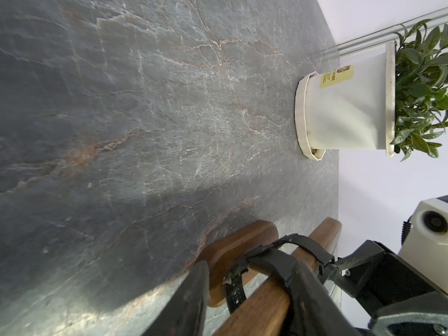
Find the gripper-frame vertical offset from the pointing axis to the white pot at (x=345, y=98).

4.3 cm up

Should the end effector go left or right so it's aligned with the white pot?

Right

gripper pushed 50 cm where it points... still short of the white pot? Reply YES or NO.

NO

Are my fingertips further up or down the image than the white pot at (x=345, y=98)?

Down

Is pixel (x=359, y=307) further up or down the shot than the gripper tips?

Down

